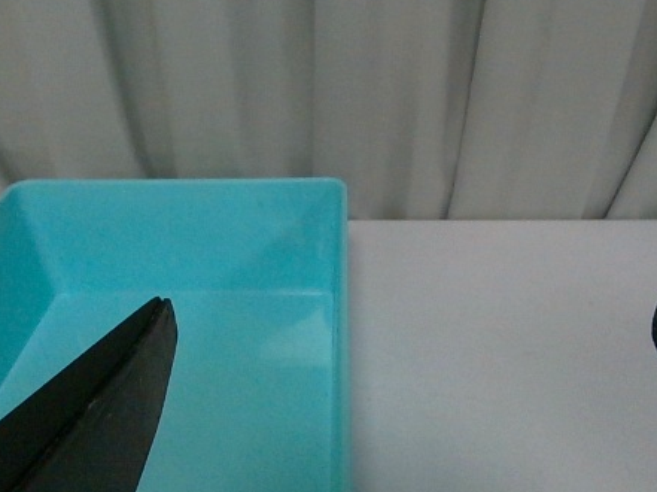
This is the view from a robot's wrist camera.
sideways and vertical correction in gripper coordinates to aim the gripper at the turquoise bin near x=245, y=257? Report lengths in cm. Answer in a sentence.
It's 9.1 cm left and 21.3 cm down.
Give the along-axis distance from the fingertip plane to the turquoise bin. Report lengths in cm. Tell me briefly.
Close to 28.9 cm.
